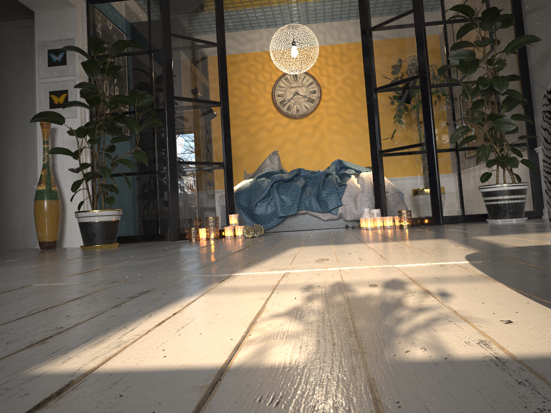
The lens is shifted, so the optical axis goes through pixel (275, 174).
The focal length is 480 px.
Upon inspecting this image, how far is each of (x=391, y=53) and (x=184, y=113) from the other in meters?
1.85

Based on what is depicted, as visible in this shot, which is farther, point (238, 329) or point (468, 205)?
point (468, 205)

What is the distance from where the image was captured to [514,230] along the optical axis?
2.65 metres

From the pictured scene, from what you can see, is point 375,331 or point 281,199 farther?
point 281,199

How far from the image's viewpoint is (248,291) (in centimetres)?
107

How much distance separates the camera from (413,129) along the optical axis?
153 inches

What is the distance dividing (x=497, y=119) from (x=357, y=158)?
11.1 ft

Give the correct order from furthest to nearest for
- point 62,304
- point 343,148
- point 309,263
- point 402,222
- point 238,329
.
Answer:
point 343,148 > point 402,222 > point 309,263 > point 62,304 > point 238,329

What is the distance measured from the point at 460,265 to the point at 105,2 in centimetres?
438

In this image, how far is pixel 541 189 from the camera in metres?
4.04

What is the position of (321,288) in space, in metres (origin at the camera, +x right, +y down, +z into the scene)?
(0.10, 0.25, 1.04)

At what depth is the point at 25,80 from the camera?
191 inches

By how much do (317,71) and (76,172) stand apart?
412cm

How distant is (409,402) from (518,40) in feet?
12.3

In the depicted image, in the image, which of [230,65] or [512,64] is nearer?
[512,64]

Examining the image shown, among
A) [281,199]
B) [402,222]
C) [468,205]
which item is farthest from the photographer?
[281,199]

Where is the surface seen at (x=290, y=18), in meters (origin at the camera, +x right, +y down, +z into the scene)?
(0.22, -2.24, 6.84)

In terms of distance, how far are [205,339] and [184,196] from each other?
134 inches

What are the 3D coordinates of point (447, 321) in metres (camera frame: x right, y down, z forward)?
(0.24, 0.21, 0.67)

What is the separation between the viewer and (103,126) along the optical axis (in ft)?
12.5

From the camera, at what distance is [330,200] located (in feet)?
15.0

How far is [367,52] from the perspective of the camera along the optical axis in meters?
4.26

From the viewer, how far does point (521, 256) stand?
54.0 inches
